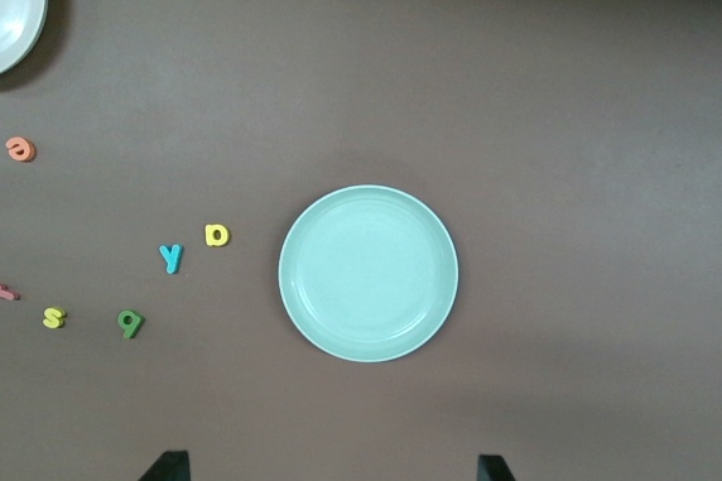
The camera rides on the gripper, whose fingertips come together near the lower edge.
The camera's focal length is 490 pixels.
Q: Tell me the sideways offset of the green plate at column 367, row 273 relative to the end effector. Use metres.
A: Right: 0.012 metres
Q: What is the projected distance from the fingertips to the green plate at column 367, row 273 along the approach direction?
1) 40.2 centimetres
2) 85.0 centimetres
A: 1) 40.2 centimetres
